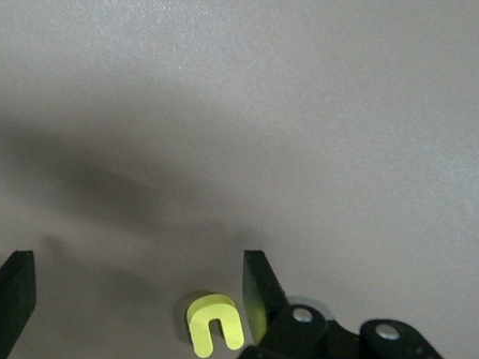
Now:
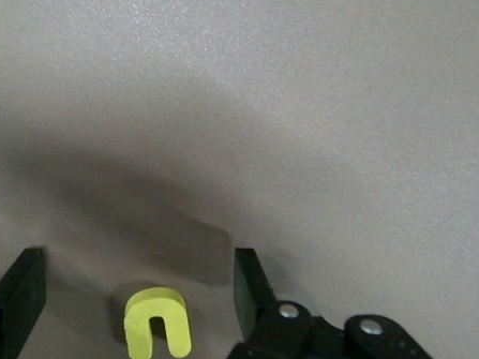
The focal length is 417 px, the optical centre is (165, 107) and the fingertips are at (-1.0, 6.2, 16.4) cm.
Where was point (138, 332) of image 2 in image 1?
[201, 333]
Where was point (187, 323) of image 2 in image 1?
[239, 322]
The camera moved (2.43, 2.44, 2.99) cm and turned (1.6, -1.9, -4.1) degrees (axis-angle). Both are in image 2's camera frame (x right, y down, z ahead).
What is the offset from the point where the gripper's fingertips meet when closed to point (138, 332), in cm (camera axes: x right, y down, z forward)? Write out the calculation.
Match in image 1: (201, 333)
Lens distortion: small
Corrected for the turn = (201, 333) rotated by (-1.6, 1.9, 4.1) degrees = (199, 352)
Disparity in x = 199 - 138 = 61 px
Pixels from centre = 199 - 165 = 34 px
Depth = (focal length × move right - pixels from centre × move ahead) / disparity = (417 × 2.43 - 34 × 2.99) / 61 = (1013.31 - 101.66) / 61 = 911.65 / 61 = 14.9 cm
Right of the camera = (x - centre x) × depth / focal length = (138 - 165) × 14.9 / 417 = -1.0 cm
Down from the camera = (y - centre y) × depth / focal length = (332 - 107) × 14.9 / 417 = 8.0 cm
Offset = (right, down, depth) - fingertips = (-1.0, 8.0, 14.9) - (-1.0, 6.2, 16.4) = (0.0, 1.8, -1.5) cm
Would closing now pinch that exact spot? maybe
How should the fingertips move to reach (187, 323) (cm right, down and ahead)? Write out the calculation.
Match in image 1: (239, 322)
Lens distortion: small
Corrected for the turn = (239, 322) rotated by (-1.6, 1.9, 4.1) degrees = (238, 344)
Disparity in x = 238 - 187 = 51 px
Pixels from centre = 238 - 165 = 73 px
Depth = (focal length × move right - pixels from centre × move ahead) / disparity = (417 × 2.43 - 73 × 2.99) / 51 = (1013.31 - 218.27) / 51 = 795.04 / 51 = 15.6 cm
Right of the camera = (x - centre x) × depth / focal length = (187 - 165) × 15.6 / 417 = 0.8 cm
Down from the camera = (y - centre y) × depth / focal length = (323 - 107) × 15.6 / 417 = 8.1 cm
Offset = (right, down, depth) - fingertips = (0.8, 8.1, 15.6) - (-1.0, 6.2, 16.4) = (1.8, 1.9, -0.8) cm
Would closing now pinch that exact spot? no
